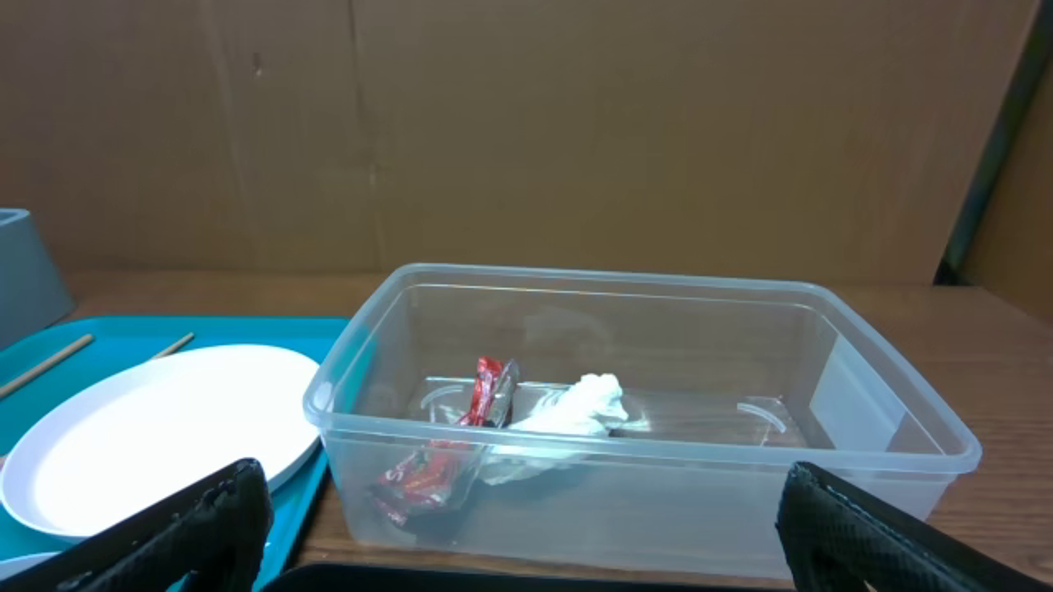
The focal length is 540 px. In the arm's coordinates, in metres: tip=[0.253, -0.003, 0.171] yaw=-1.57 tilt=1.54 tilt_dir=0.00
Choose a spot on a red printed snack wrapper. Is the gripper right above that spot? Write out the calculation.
Red printed snack wrapper: at (422, 487)
Spot straight below the gripper: below the image
Offset right in the image: about -0.049 m
Offset up in the image: about 0.129 m
Image right, in the arm's axes = (cos(yaw), sin(yaw)) = (cos(-1.57), sin(-1.57)) = (0.001, -1.000)
Image up, in the arm's axes = (-sin(yaw), cos(yaw)) = (1.000, 0.001)
Move = offset right * image right + offset up * image up = -0.049 * (0.001, -1.000) + 0.129 * (1.000, 0.001) = (0.129, 0.049) m
Target = tip + move = (0.253, -0.003) + (0.129, 0.049) = (0.382, 0.046) m
Length of the move = sqrt(0.129^2 + 0.049^2) = 0.138 m
Lined up (within 0.02 m)? 0.138 >= 0.02, so no
